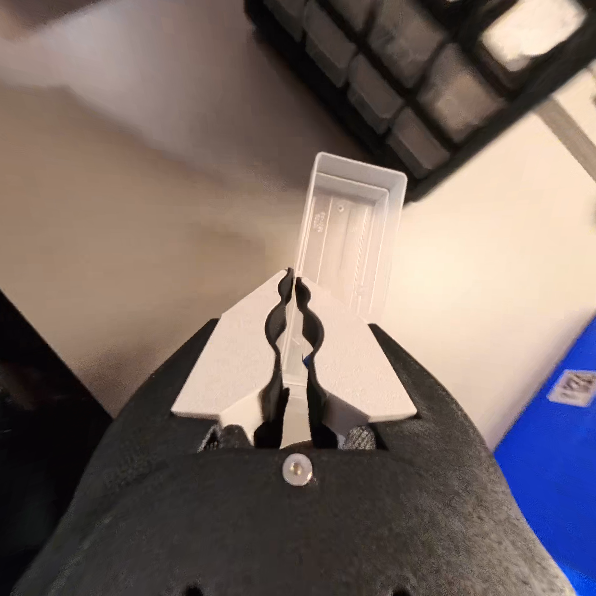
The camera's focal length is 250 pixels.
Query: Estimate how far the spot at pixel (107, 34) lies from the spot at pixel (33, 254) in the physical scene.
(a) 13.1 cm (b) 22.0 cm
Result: b
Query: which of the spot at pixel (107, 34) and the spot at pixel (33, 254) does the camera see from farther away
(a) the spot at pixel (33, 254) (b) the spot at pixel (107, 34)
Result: b
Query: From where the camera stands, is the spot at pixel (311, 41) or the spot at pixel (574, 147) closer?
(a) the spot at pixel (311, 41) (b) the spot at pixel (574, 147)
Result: a
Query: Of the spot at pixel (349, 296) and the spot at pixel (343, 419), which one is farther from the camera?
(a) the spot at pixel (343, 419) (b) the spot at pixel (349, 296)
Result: b
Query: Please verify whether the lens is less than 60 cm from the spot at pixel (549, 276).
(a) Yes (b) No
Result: a
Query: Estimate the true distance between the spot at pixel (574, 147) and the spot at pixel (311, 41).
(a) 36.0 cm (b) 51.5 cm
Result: a
